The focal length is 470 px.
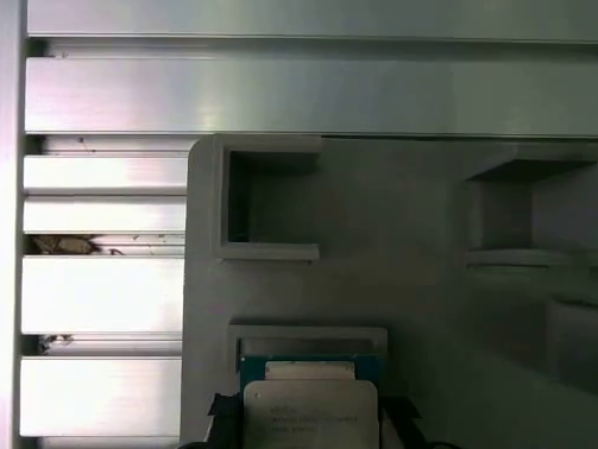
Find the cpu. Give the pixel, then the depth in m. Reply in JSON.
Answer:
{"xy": [309, 435], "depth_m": 0.143}

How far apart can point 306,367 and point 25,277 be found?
0.386ft

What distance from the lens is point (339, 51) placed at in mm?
194

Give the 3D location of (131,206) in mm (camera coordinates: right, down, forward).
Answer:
(-67, -7, 185)

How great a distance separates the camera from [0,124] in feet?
0.60

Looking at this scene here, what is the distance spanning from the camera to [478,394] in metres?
0.18

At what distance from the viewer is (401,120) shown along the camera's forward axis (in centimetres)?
19.2

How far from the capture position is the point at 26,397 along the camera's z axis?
0.582 feet

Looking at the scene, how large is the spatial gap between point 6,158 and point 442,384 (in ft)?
0.64

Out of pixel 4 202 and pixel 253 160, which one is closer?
pixel 253 160

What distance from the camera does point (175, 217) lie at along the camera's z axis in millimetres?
186

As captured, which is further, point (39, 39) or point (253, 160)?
point (39, 39)

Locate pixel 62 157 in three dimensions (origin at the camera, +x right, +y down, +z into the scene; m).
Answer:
(-0.094, -0.027, 0.184)

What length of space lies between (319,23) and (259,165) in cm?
7.0

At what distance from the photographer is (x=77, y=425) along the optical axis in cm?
17.9

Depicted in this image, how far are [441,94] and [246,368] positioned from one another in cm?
13.2

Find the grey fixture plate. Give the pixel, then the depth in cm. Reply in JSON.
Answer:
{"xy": [426, 288], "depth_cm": 18.3}

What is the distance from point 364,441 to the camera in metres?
0.14

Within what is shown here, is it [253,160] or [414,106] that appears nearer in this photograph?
[253,160]
